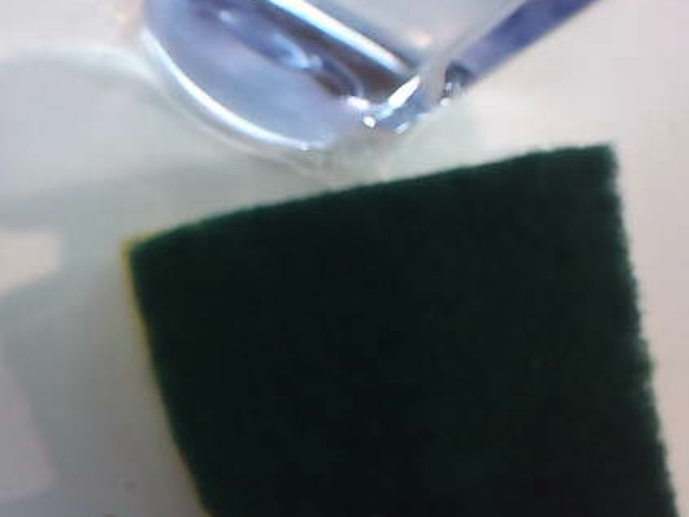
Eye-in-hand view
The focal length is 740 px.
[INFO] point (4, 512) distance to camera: 10.4 centimetres
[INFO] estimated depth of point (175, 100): 11.6 centimetres
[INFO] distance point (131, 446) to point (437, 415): 4.6 centimetres
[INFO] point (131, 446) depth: 11.0 centimetres
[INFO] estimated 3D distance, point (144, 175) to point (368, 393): 4.9 centimetres
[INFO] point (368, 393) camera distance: 10.0 centimetres
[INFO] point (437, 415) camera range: 10.2 centimetres
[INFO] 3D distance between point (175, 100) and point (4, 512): 6.6 centimetres
